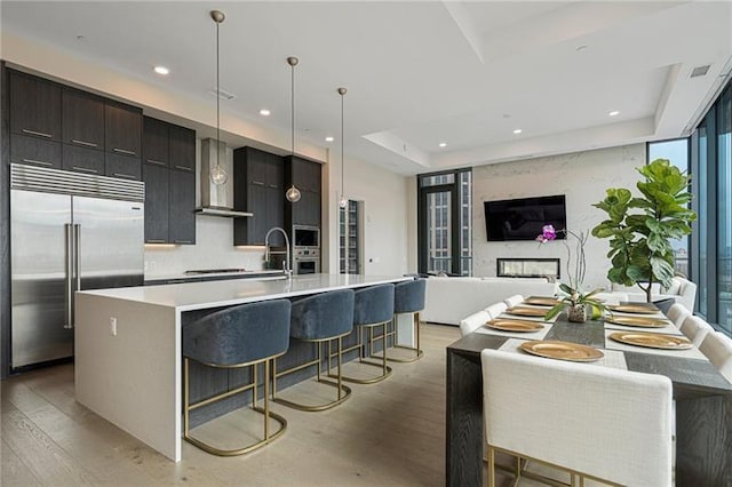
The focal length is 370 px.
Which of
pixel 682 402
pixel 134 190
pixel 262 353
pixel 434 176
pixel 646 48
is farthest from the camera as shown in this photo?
pixel 434 176

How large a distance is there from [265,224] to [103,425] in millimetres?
4002

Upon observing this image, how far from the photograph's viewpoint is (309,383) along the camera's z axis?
11.2ft

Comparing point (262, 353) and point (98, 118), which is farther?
point (98, 118)

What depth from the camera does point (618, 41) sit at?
3432mm

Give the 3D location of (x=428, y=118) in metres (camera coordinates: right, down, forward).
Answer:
(0.92, -1.84, 5.50)

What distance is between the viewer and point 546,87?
14.5 ft

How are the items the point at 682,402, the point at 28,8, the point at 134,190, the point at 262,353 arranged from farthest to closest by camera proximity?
the point at 134,190, the point at 28,8, the point at 262,353, the point at 682,402

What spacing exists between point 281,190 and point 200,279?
2202 mm

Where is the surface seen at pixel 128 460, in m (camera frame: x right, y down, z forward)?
(-1.35, 1.24, 2.13)

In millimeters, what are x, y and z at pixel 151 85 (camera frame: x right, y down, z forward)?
(-2466, -1821, 4301)

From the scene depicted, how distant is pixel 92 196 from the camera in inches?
157

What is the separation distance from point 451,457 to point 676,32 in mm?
3988

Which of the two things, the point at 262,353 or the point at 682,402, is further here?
the point at 262,353

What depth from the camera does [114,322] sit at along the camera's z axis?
254 centimetres

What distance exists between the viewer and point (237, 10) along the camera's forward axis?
3.00m

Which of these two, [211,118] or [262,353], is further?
[211,118]

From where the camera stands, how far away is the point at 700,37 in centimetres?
337

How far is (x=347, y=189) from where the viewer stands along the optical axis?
7.49 m

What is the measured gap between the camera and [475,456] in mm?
1778

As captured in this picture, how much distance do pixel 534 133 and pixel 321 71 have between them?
4899 mm

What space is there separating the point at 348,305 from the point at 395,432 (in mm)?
999

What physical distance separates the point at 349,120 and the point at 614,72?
3316mm
